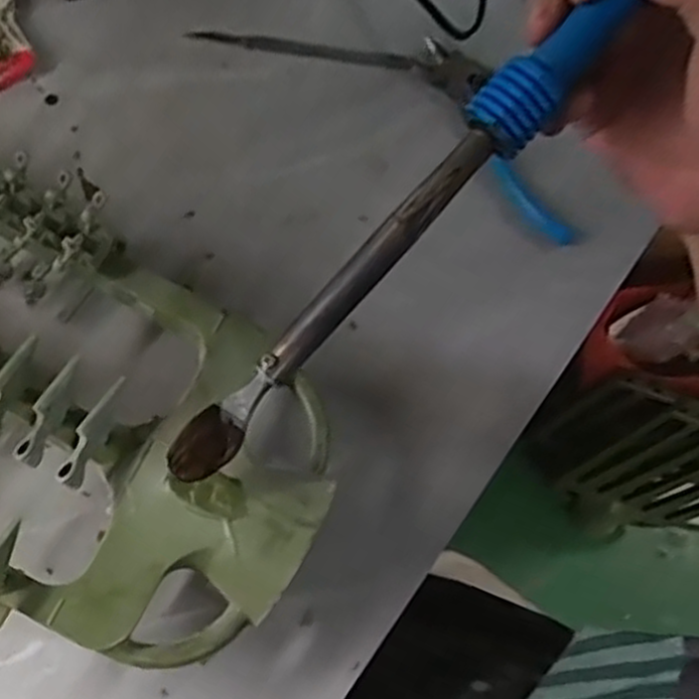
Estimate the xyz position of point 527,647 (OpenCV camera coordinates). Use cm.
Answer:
(11.1, 18.9, 50.3)

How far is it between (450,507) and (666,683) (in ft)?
0.491

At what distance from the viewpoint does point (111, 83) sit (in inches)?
20.26

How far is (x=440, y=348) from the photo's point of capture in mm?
480

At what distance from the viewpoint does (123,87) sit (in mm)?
515

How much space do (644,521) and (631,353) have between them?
33.9cm

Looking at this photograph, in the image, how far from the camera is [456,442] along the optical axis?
45.6 cm

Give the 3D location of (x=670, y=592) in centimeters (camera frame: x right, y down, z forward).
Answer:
(47.5, 37.6, 126.4)

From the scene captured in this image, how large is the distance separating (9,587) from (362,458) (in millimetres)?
200

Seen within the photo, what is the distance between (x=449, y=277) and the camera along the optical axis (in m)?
0.498

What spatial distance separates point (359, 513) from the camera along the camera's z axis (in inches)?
16.92

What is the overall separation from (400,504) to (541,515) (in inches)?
33.47

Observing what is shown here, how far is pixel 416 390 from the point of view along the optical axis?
1.521 feet

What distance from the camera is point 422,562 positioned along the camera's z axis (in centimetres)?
43.0

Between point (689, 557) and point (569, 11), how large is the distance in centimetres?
111.4

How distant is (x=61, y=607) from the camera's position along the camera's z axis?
320mm

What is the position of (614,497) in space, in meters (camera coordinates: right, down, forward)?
(0.353, 0.210, 1.151)

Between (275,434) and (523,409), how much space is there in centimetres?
13.9
